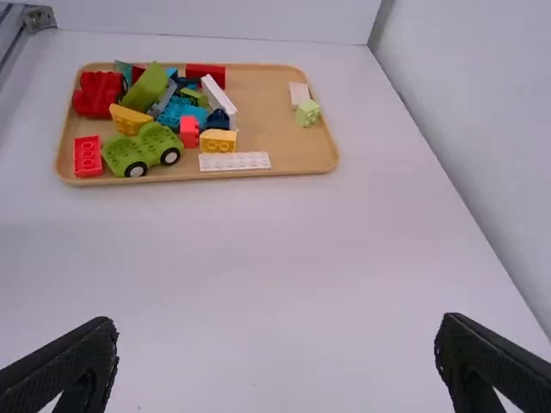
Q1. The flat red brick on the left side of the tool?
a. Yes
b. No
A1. a

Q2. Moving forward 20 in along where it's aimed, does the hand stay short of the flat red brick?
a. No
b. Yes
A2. a

